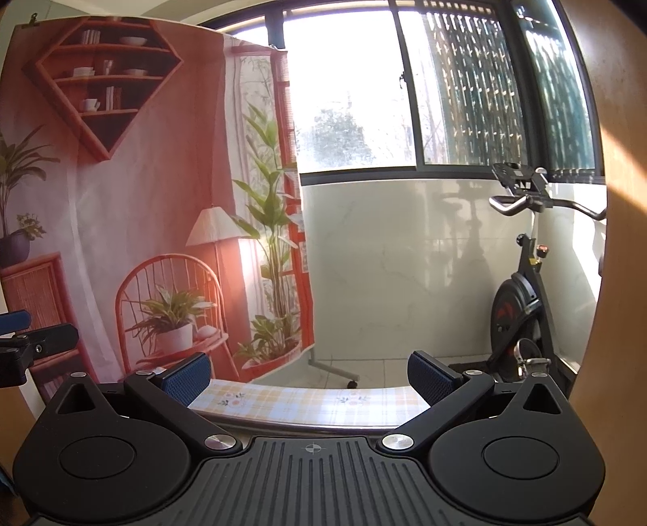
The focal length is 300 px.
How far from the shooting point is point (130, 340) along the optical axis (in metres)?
0.828

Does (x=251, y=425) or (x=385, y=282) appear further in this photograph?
(x=385, y=282)

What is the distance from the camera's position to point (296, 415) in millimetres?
600

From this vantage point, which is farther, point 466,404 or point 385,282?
point 385,282

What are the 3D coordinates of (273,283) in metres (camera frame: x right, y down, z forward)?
(-0.153, 0.003, 1.283)

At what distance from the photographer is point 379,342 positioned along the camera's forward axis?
1626 millimetres

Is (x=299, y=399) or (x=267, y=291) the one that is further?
(x=267, y=291)

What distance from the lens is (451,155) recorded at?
1456mm

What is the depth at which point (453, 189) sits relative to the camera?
1.359m

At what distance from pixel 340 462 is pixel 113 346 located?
3.177ft

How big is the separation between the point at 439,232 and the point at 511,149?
2.416ft

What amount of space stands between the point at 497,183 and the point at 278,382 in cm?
149.7

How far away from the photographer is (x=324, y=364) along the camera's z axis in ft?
5.157

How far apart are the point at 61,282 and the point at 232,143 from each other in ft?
2.547

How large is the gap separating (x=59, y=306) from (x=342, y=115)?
1561 millimetres

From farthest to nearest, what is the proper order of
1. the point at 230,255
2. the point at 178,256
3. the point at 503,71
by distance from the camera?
1. the point at 503,71
2. the point at 230,255
3. the point at 178,256

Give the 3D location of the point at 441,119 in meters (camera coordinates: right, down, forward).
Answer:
(0.739, -0.917, 1.403)

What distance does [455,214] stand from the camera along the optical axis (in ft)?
4.560

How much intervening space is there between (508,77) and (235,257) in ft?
6.158

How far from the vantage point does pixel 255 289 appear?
121.2 cm

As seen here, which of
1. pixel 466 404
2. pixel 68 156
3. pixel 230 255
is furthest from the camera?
pixel 230 255

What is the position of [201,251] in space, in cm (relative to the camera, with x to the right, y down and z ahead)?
(-37.8, -11.0, 100.2)

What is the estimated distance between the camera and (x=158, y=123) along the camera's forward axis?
0.793 meters
